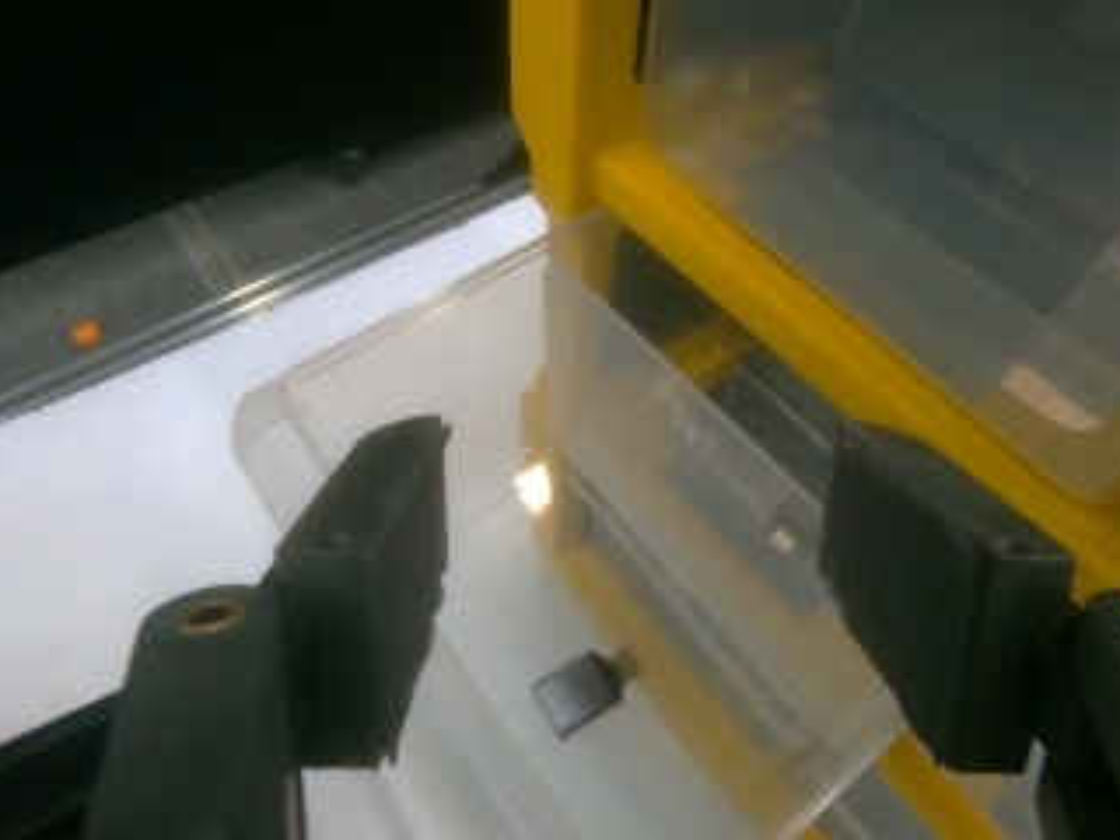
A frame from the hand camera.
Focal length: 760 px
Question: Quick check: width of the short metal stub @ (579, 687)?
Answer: The short metal stub @ (579, 687) is roughly 1.4 centimeters across.

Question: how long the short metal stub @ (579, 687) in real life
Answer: The span of the short metal stub @ (579, 687) along its longest direction is 2.5 centimeters.

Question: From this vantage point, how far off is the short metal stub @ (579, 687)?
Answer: The short metal stub @ (579, 687) sits 18.5 centimeters from the camera.

